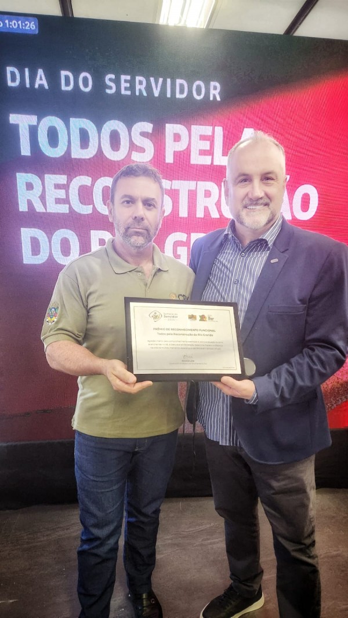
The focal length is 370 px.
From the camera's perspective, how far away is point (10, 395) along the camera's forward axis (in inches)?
96.3

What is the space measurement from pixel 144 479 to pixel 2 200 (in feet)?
5.93

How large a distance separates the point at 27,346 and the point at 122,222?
4.24 ft

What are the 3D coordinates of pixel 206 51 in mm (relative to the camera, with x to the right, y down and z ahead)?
(204, -1601, 2312)

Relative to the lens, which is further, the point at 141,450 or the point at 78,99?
the point at 78,99

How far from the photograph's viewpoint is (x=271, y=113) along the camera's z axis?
7.91 feet

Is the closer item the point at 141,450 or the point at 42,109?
the point at 141,450

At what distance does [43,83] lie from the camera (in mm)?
2229

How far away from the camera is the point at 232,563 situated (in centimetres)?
170

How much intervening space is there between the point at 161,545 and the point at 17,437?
1.15m

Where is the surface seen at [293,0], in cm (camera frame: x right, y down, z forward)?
(70, -181, 219)

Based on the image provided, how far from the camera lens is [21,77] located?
7.25 feet

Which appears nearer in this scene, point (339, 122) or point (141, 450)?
point (141, 450)

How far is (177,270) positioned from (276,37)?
1.78 metres

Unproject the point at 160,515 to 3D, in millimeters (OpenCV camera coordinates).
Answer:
(-91, 1370, 2475)

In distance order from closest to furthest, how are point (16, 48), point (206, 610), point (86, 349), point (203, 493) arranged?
1. point (86, 349)
2. point (206, 610)
3. point (16, 48)
4. point (203, 493)

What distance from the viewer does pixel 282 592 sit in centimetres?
145

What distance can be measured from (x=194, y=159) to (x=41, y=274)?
4.04 ft

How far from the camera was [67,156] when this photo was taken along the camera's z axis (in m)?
2.29

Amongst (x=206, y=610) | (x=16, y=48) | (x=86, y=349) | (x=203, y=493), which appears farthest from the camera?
(x=203, y=493)

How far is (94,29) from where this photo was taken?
2.21 m

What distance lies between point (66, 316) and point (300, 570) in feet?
4.33

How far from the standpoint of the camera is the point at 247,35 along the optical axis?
2.32 m
